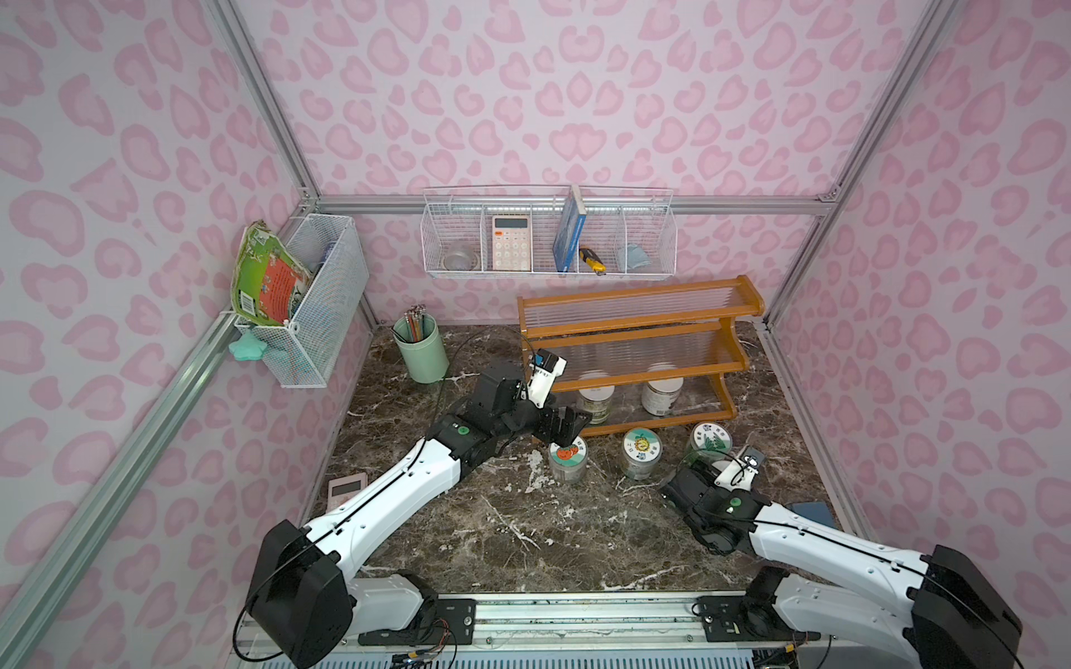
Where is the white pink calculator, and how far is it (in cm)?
(512, 249), 96.1 cm
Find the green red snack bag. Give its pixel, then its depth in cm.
(269, 284), 75.1 cm
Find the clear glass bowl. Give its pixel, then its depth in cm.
(458, 260), 97.2 cm
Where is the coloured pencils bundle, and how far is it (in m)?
(415, 314), 1.008 m
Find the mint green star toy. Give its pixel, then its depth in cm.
(247, 347), 63.7 cm
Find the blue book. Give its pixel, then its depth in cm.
(572, 223), 87.3 cm
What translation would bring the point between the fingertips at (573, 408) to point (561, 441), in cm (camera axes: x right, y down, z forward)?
-2.4, 4.4, -8.8
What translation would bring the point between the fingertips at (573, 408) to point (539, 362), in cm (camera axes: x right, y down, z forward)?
-6.1, -8.7, -9.5
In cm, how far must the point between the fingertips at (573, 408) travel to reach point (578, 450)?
14.3
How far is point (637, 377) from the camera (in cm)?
90.3
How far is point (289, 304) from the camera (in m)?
0.809
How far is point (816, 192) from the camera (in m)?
0.972
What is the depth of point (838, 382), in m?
1.003
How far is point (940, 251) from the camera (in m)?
0.745
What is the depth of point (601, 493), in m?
0.903
